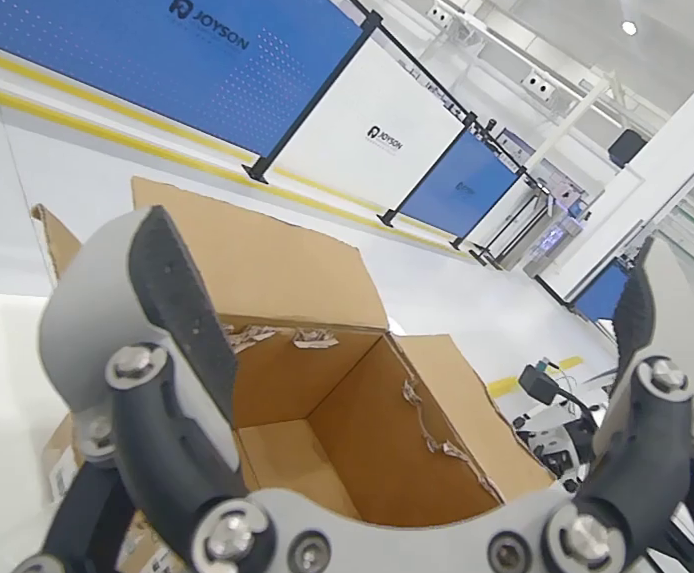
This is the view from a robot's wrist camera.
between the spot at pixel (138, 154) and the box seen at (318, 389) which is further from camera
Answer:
The spot at pixel (138, 154)
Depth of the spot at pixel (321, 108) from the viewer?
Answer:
271 centimeters
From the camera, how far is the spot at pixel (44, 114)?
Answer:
189 centimeters
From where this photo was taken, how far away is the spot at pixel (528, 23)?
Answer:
796 centimeters
